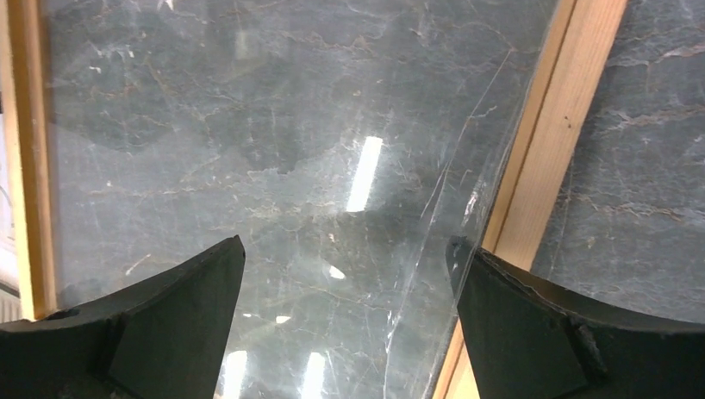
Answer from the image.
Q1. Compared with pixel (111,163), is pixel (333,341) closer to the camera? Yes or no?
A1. yes

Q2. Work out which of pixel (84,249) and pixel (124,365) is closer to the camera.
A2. pixel (124,365)

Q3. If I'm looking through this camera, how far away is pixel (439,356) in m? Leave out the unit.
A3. 0.192

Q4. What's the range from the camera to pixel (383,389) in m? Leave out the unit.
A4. 0.208

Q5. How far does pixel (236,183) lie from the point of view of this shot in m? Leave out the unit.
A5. 0.214

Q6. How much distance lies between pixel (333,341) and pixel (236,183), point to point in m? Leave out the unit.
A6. 0.107

